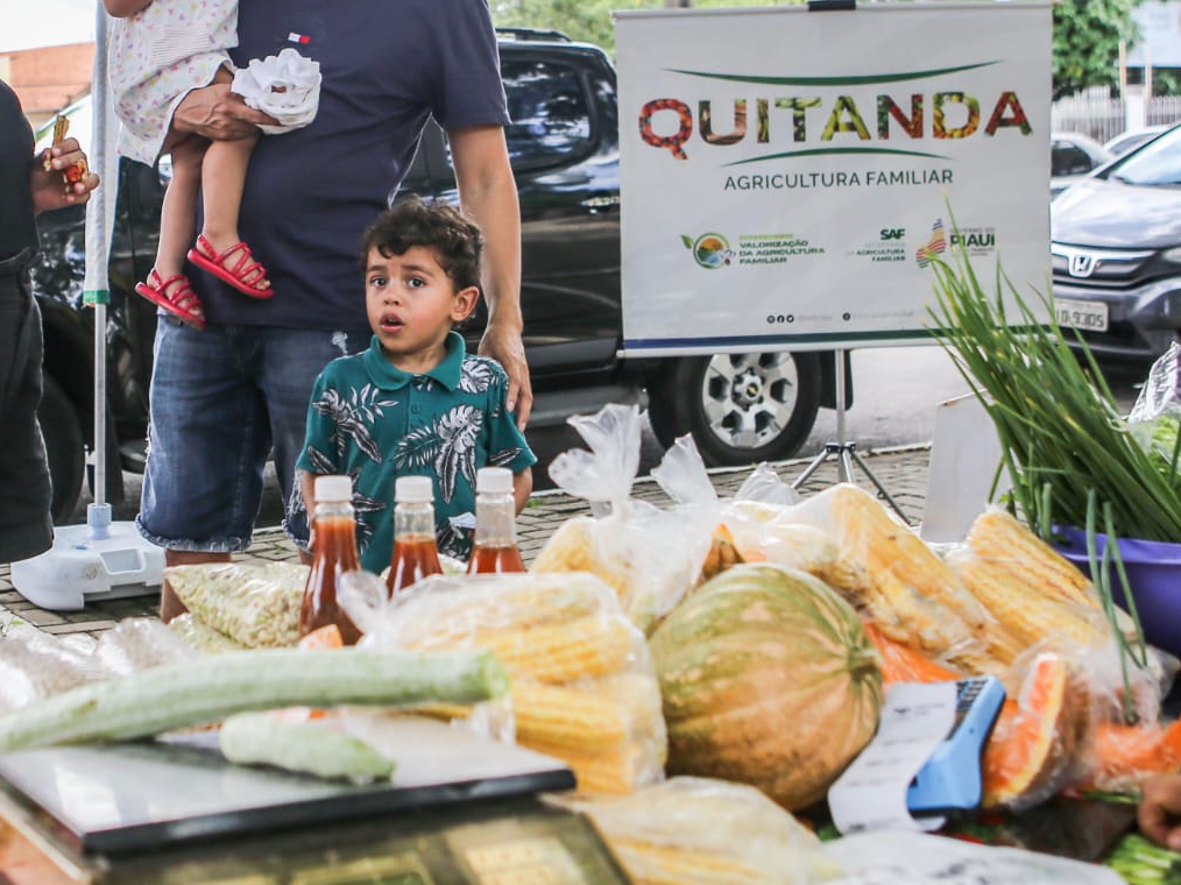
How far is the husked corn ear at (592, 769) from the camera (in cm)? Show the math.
Edge pixels: (553, 753), (636, 746)
Real size ≈ 7.3 cm
Size in pixels = sqrt((636 - 553)^2 + (753 - 746)^2) = 83 px
Focal length ≈ 1580 px
Distance from the camera = focal length * real size / size in pixels = 1580 * 7.3 / 83 = 139.0 cm
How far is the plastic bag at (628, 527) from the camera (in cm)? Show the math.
Edge pixels: (629, 406), (541, 571)
Real size ≈ 21.0 cm
Size in pixels = sqrt((629 - 541)^2 + (571 - 406)^2) = 187 px
Distance from the camera = focal length * real size / size in pixels = 1580 * 21.0 / 187 = 177.4 cm
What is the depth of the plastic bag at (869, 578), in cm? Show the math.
Edge pixels: (780, 511), (1012, 658)
Real size ≈ 32.3 cm
Size in pixels = sqrt((1012 - 780)^2 + (658 - 511)^2) = 275 px
Distance from the camera = focal length * real size / size in pixels = 1580 * 32.3 / 275 = 185.6 cm
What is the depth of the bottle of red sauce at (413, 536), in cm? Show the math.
Edge pixels: (403, 476), (414, 583)
Real size ≈ 11.8 cm
Size in pixels = sqrt((414 - 403)^2 + (583 - 476)^2) = 108 px
Distance from the camera = focal length * real size / size in pixels = 1580 * 11.8 / 108 = 172.6 cm
